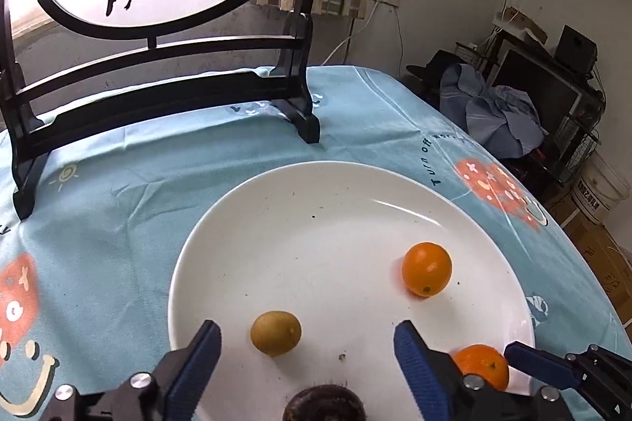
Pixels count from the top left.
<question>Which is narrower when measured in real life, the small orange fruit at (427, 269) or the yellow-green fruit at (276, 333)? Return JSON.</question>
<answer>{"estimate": "yellow-green fruit"}</answer>
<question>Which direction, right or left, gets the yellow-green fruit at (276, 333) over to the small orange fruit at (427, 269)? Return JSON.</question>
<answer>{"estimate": "right"}</answer>
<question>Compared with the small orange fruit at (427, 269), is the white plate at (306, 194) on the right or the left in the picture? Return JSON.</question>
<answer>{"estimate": "left"}</answer>
